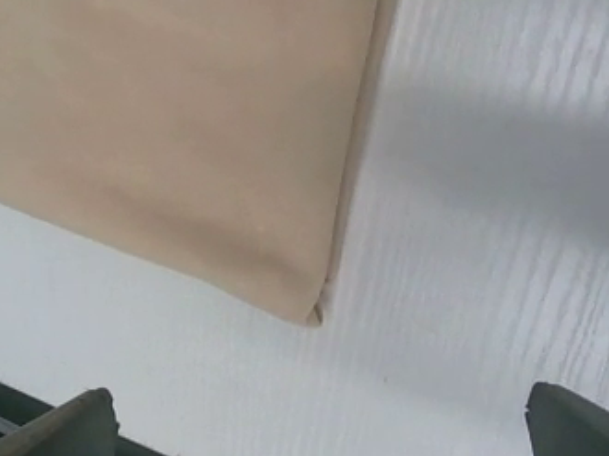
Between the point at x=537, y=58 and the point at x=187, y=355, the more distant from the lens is the point at x=187, y=355.
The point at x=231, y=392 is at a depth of 27.6cm.
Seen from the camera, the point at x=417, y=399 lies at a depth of 23.9cm.
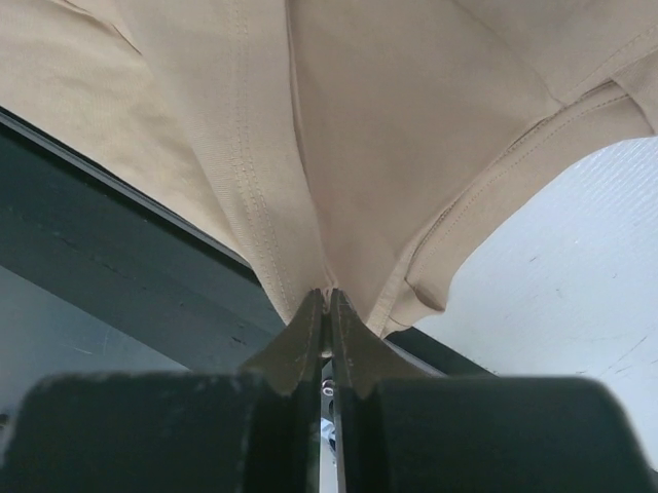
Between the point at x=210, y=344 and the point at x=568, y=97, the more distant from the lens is the point at x=210, y=344.
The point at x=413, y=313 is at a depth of 26.0cm.
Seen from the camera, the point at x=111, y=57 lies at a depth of 21.7cm.
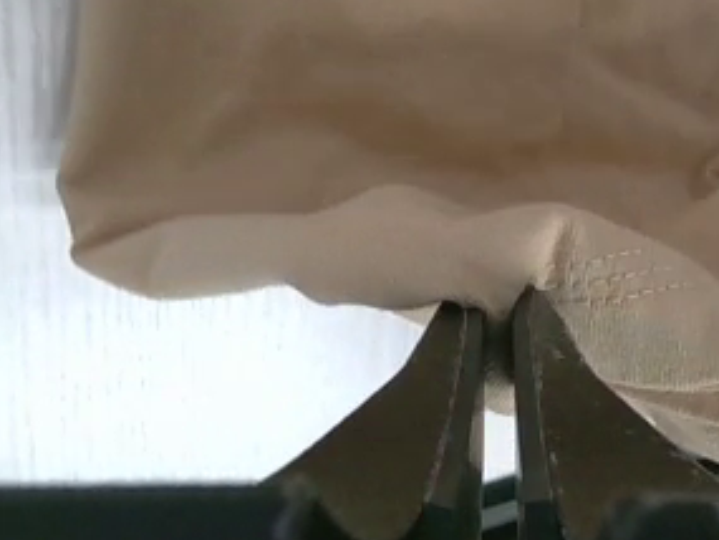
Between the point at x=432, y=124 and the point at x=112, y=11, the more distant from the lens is the point at x=432, y=124.
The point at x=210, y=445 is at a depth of 31.0cm.
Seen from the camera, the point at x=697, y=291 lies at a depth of 16.8cm.
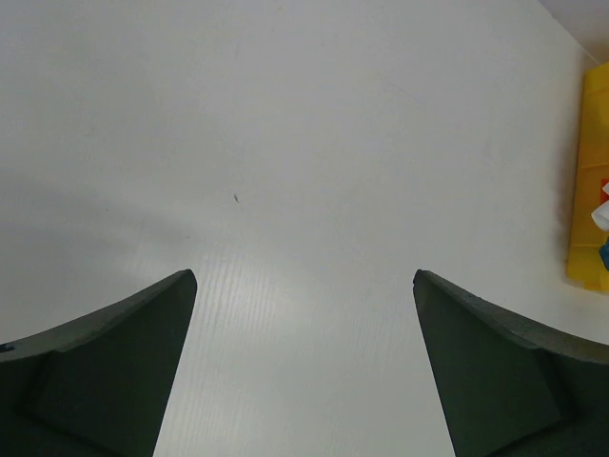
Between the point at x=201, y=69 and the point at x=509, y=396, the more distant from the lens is the point at x=201, y=69.
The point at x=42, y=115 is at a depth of 24.3cm.
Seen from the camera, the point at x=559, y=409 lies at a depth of 6.4cm.
